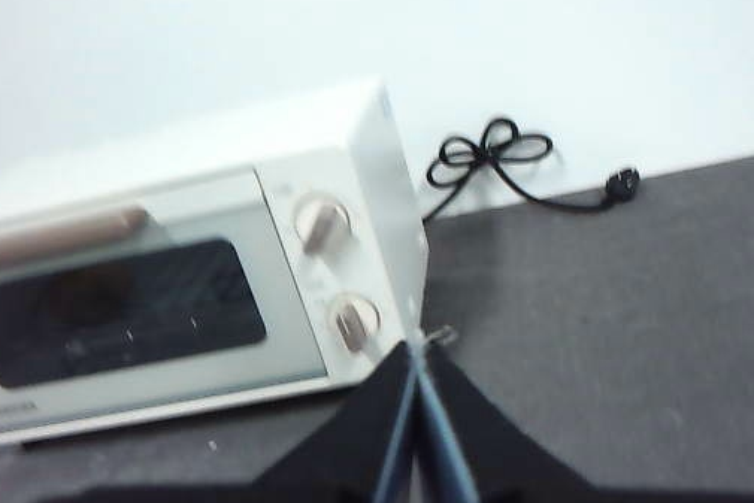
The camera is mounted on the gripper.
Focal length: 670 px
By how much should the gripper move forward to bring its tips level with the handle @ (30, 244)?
11.4 in forward.
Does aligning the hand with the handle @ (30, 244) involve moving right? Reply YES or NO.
NO
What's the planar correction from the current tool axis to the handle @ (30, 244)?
9.9 in left, 3.8 in down.
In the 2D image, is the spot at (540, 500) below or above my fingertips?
Below.
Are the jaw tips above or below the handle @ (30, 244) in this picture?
Below.
